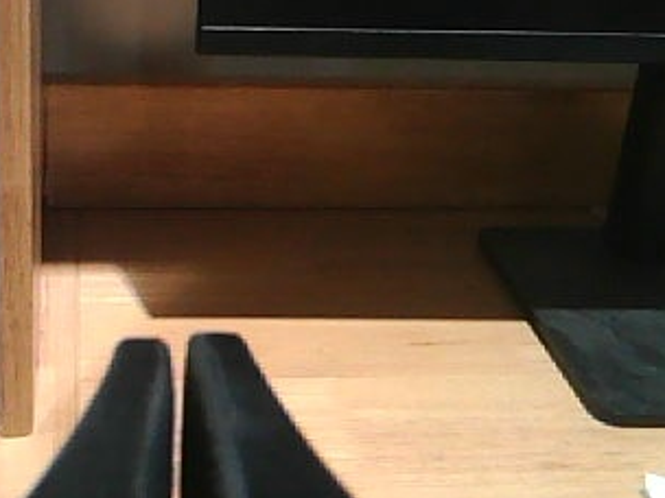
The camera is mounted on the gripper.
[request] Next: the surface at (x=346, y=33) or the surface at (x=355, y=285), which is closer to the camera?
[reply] the surface at (x=346, y=33)
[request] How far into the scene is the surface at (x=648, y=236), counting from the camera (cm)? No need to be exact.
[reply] approx. 64 centimetres
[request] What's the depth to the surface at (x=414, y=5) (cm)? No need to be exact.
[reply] approx. 46 centimetres
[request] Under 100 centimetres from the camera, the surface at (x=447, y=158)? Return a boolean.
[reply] true
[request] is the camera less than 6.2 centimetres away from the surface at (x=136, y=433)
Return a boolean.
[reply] false
